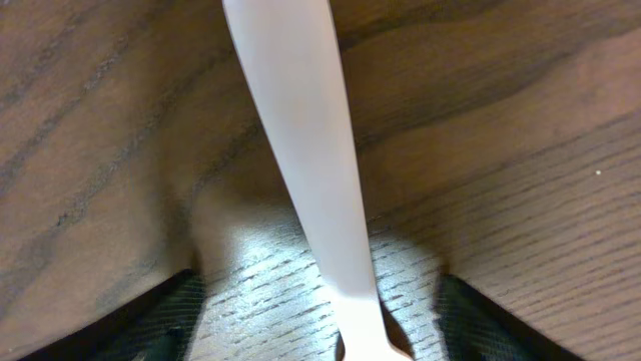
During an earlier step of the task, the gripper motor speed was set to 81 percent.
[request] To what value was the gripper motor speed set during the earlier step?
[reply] 81 percent
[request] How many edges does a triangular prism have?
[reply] Nine edges
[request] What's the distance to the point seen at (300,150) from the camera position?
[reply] about 3.2 inches
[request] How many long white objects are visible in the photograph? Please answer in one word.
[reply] One
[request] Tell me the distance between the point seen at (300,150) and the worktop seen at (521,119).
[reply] about 2.2 inches
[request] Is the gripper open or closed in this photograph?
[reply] It is open.
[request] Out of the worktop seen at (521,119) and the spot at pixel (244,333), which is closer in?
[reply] the worktop seen at (521,119)
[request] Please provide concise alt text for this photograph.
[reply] A slender white object lies on a dark brown wood-grain surface.
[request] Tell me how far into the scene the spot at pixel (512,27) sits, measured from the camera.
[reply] about 2.9 inches
